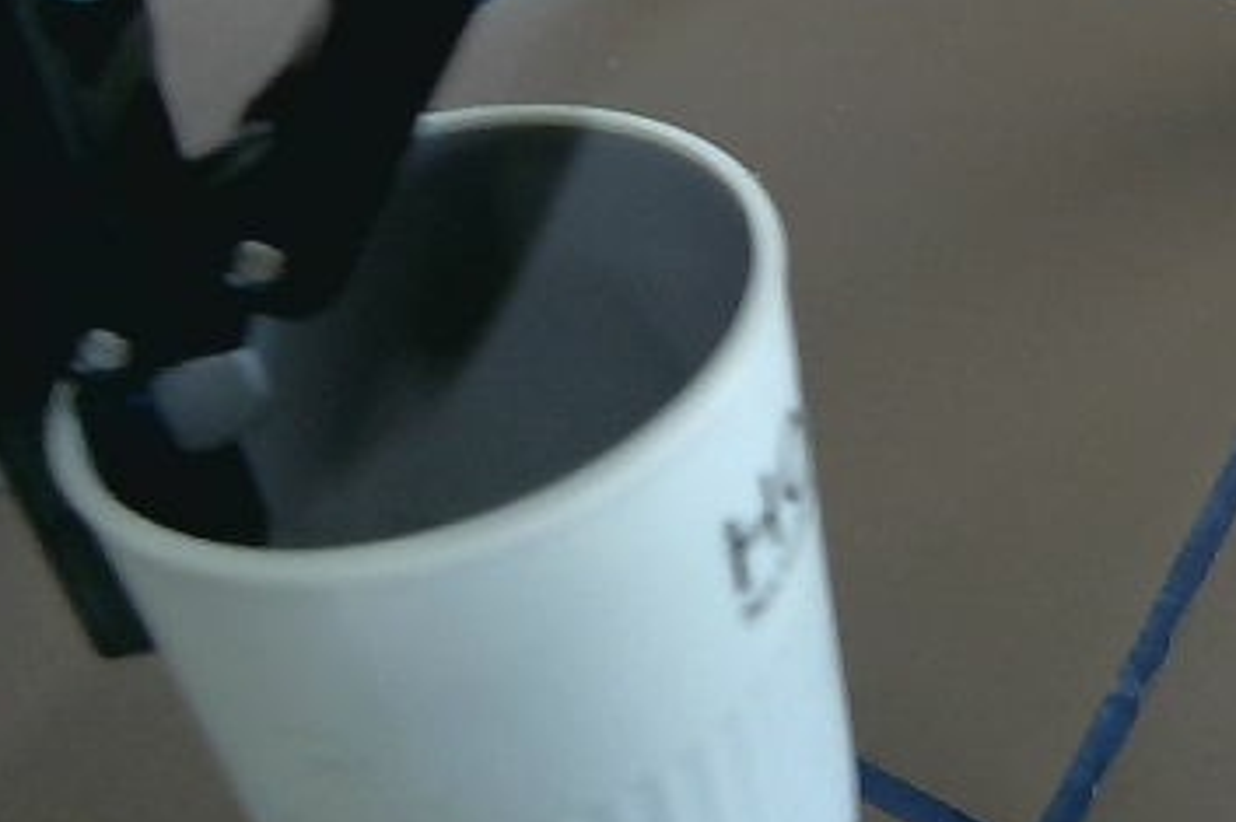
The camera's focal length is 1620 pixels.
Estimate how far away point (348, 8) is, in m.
0.172
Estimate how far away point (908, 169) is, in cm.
62.5
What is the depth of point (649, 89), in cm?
67.7
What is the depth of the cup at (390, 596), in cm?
19.7
